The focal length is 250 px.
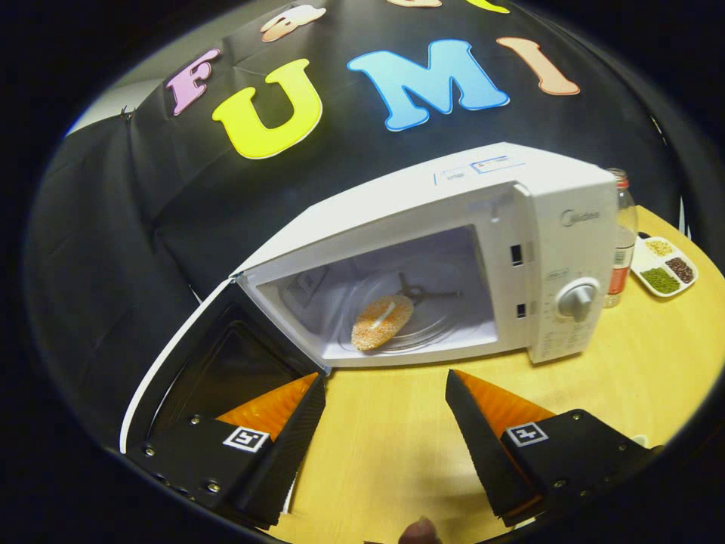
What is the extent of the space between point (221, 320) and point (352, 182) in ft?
1.500

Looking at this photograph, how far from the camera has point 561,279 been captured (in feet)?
0.486

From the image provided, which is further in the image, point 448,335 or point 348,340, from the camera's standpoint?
point 348,340

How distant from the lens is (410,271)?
0.478 m

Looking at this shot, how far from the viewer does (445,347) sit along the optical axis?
28.5 cm

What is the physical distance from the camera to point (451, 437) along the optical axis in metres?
0.201

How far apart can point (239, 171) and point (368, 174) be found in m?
0.357

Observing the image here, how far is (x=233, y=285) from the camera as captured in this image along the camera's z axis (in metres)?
0.266

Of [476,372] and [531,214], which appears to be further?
[476,372]

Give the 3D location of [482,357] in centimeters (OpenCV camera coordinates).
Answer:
(16.3, 13.2, 28.2)

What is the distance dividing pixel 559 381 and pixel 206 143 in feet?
3.163

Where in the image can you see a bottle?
(624, 234)

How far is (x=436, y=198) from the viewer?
0.572 ft

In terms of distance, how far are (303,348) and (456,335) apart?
0.729ft

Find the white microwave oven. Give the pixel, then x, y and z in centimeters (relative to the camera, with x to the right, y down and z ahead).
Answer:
[562,219], at (13.7, -4.3, 12.2)

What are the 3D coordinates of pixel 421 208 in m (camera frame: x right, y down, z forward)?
(0.046, -0.057, 0.180)

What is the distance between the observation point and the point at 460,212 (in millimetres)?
174

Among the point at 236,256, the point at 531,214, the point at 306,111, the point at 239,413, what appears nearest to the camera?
the point at 239,413

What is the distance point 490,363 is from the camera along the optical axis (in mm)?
267
